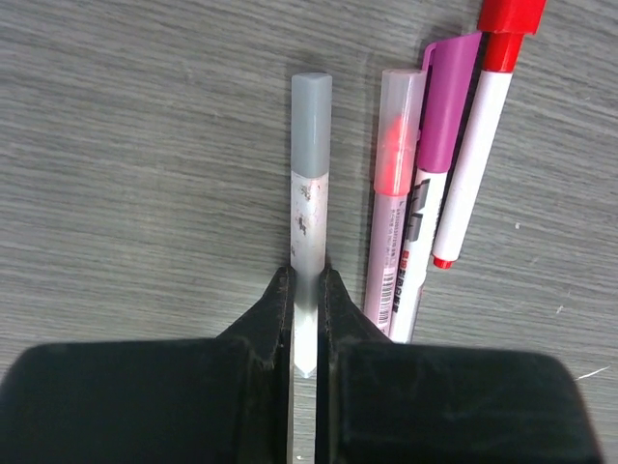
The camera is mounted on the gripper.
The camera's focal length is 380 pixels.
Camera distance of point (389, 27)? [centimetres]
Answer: Depth: 11.2 centimetres.
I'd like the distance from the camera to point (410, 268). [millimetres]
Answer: Depth: 142 millimetres.
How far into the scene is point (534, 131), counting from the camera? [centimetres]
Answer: Close to 13.1 centimetres.
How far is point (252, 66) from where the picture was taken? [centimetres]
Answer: That's 11.4 centimetres.
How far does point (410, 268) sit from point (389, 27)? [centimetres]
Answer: Best guess: 8.2 centimetres.
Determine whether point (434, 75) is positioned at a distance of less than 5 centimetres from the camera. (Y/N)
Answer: N
